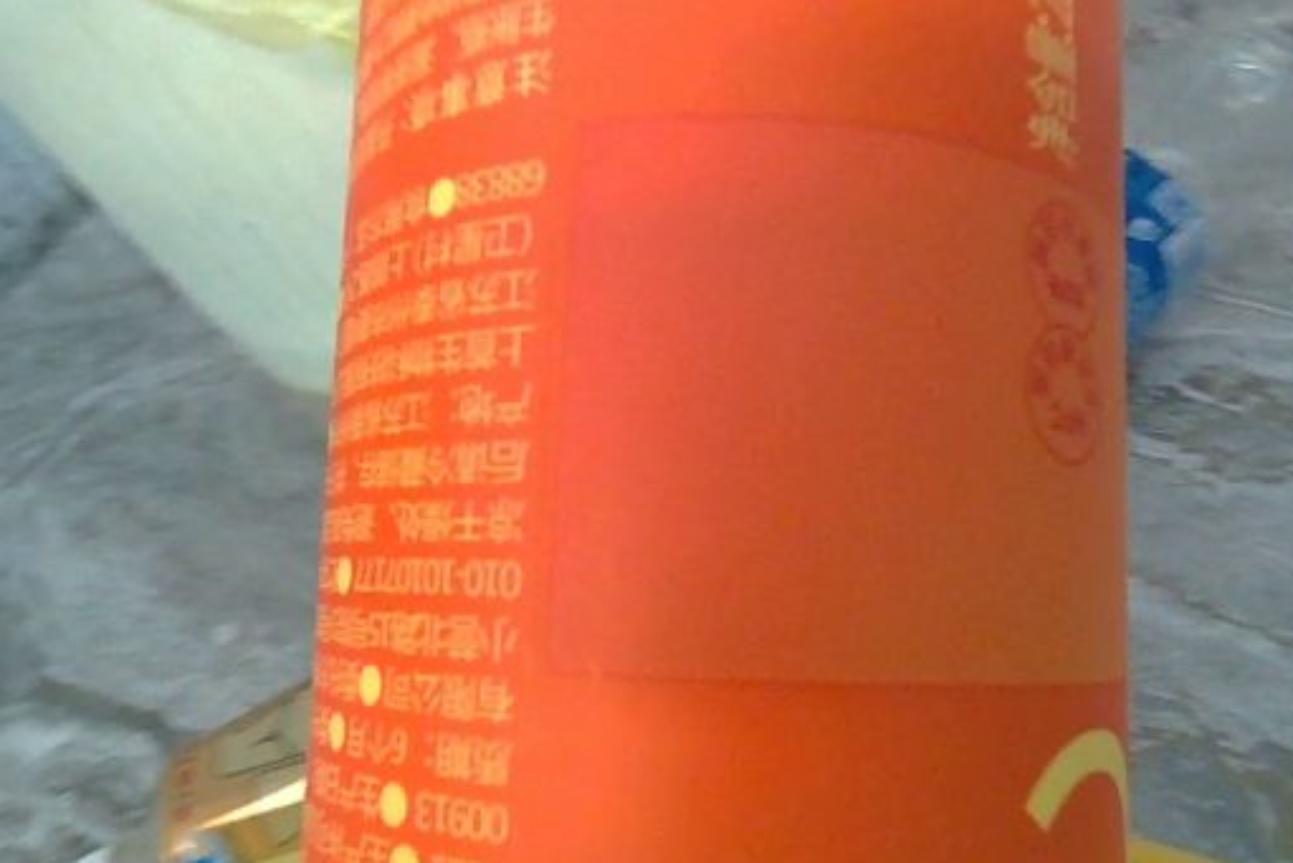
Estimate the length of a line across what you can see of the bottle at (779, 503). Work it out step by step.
Physical size ~ 4.8 cm
Endpoints: (327, 503), (1122, 503)
Apparent size = 1122 - 327 = 795 px
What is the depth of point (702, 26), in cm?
5.0
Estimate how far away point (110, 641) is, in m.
0.40
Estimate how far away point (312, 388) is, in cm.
35.2
